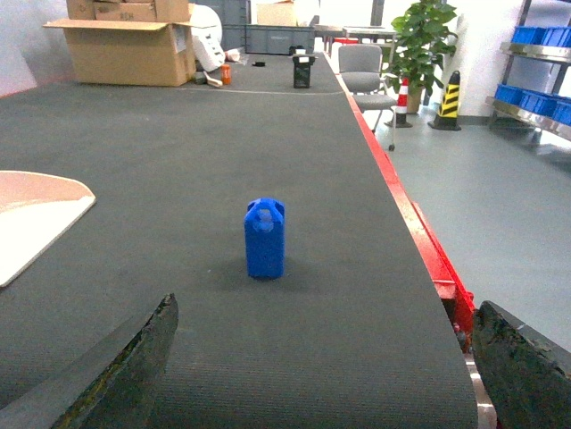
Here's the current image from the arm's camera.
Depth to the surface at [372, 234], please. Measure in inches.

22.0 inches

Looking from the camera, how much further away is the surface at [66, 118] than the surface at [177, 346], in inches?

28.7 inches

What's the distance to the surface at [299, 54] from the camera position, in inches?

61.1 inches

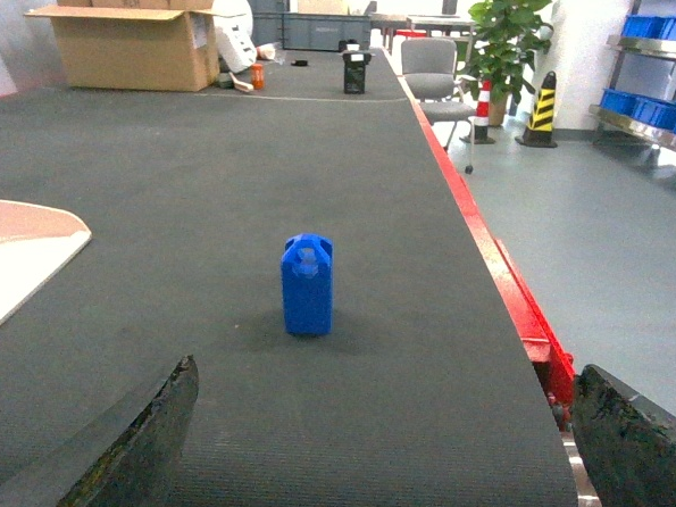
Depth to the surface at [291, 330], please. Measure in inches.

17.9 inches

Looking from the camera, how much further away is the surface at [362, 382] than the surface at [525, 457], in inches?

2.4 inches

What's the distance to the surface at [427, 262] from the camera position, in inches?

23.5 inches

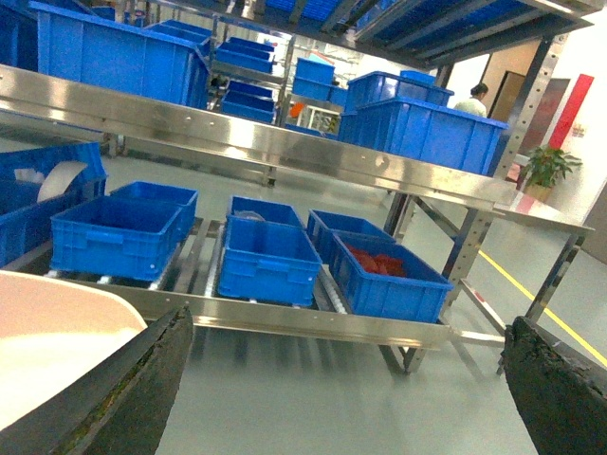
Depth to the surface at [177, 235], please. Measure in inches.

64.5 inches

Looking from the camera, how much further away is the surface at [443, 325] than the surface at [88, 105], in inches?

17.9 inches

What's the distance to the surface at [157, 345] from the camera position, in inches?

3.2 inches

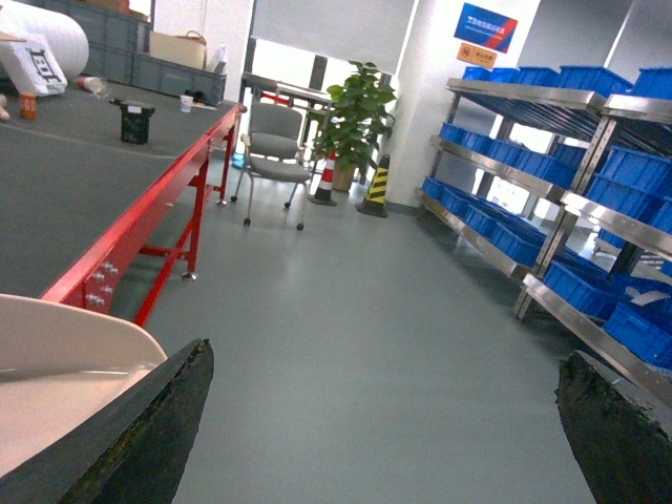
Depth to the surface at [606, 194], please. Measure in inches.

94.2 inches

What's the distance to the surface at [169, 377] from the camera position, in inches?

3.2 inches

